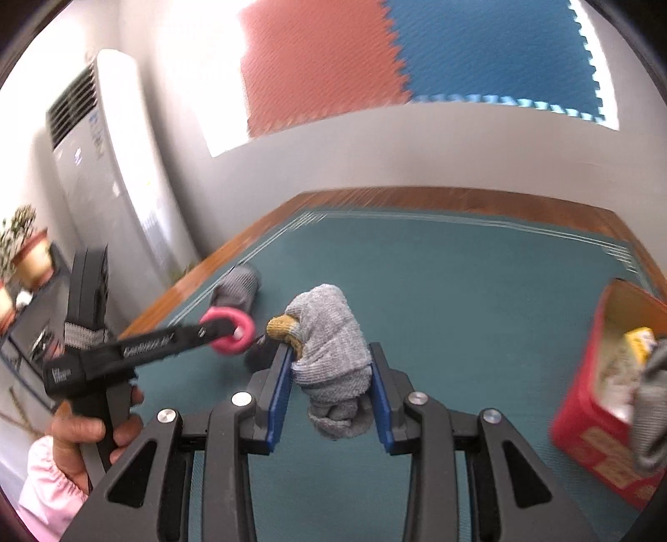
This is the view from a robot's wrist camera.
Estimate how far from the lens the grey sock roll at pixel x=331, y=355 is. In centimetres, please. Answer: Approximately 9.4 cm.
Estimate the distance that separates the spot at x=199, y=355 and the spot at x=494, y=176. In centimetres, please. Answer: Approximately 72.8 cm.
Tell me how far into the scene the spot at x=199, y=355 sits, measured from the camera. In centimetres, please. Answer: Approximately 28.1 cm.
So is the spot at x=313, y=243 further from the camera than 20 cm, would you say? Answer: Yes.
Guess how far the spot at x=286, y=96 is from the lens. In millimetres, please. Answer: Approximately 646 mm.
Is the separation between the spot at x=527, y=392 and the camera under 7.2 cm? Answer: No.
